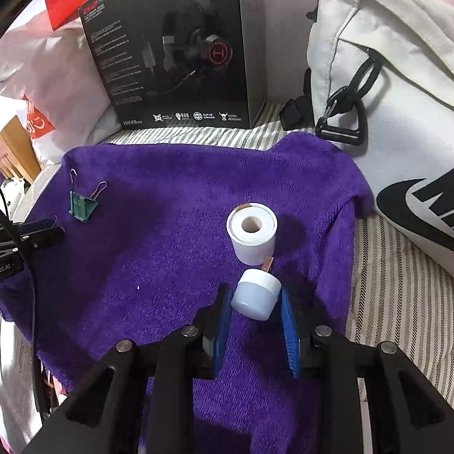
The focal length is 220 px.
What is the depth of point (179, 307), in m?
0.132
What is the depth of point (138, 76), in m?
0.183
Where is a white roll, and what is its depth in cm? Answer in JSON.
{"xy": [252, 224], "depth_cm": 13.2}
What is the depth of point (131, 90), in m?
0.203
